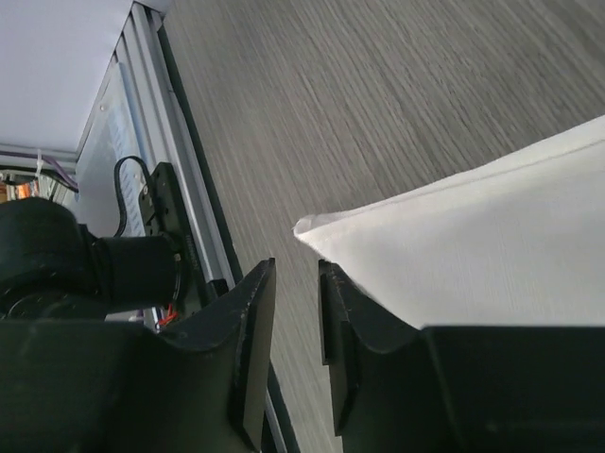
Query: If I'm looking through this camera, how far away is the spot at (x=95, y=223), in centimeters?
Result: The spot at (x=95, y=223) sits about 51.1 centimeters away.
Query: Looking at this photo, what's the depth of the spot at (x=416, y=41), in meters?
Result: Roughly 0.171 meters.
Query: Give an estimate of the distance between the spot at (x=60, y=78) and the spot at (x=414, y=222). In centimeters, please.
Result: I get 50.8 centimeters.
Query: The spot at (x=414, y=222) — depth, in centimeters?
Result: Somewhere near 17.2 centimeters.
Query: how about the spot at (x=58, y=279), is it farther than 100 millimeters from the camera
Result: yes
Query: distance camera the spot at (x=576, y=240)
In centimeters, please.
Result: I'd say 12.8 centimeters.
